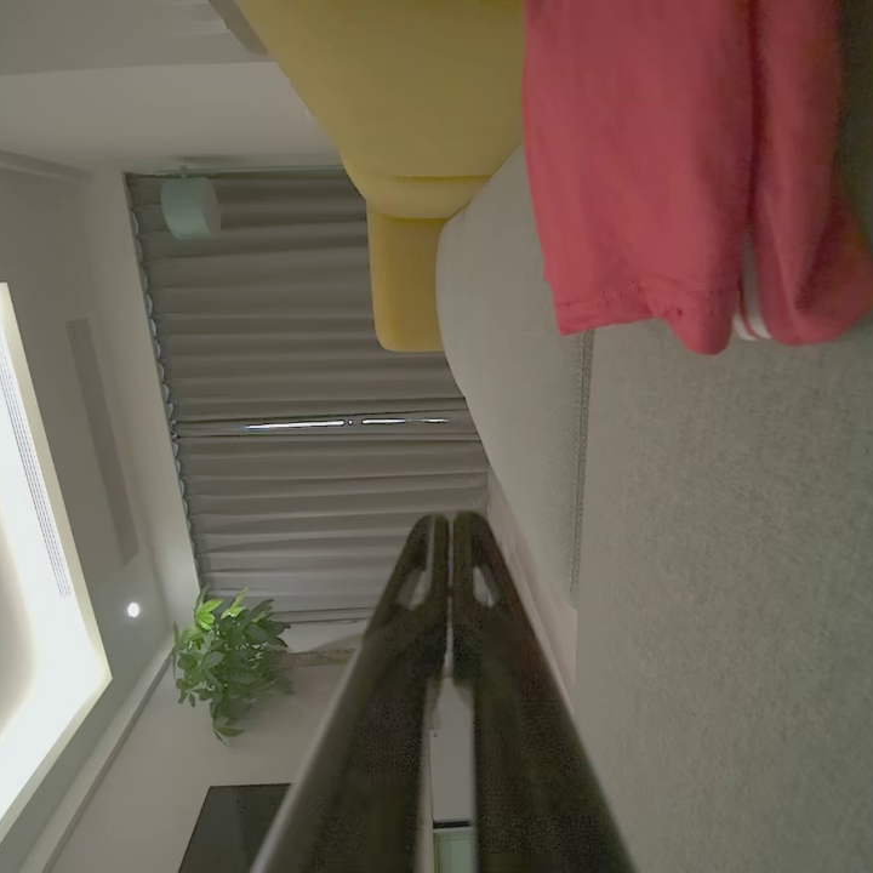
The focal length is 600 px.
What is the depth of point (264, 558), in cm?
413.5
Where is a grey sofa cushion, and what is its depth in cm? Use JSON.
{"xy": [521, 365], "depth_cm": 68.0}
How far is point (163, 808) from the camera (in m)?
2.875
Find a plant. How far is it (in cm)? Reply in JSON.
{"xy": [230, 646], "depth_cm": 336.0}
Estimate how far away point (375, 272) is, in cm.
270.7
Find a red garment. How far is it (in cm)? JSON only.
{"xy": [683, 89], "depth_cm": 14.9}
